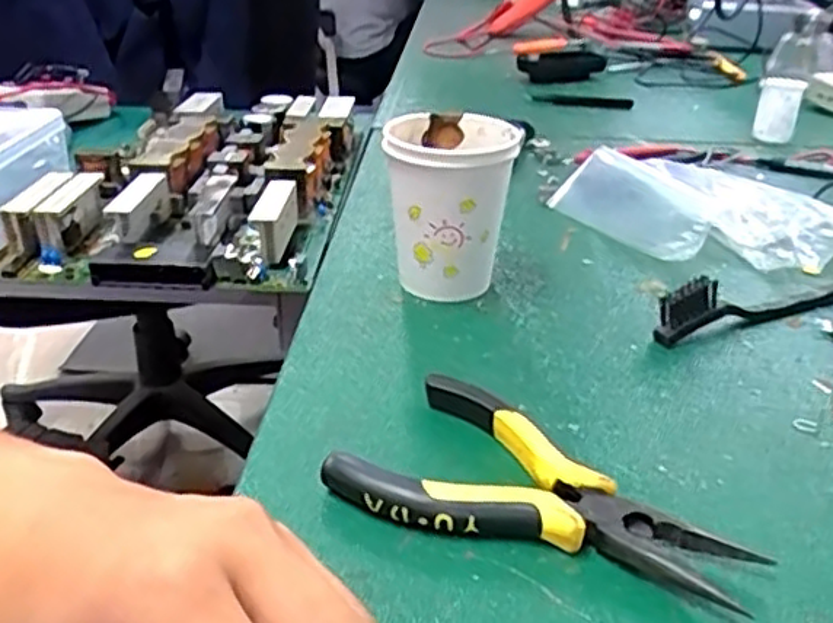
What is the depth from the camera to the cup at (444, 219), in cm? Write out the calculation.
Opposite edges: (463, 113), (462, 302)
Physical size parallel to the image plane ≈ 10.7 cm
Apparent size = √((463 − 462)² + (302 − 113)²) = 189 px
Focal length ≈ 810 px
Depth = focal length × physical size / apparent size = 810 × 10.7 / 189 = 45.9 cm
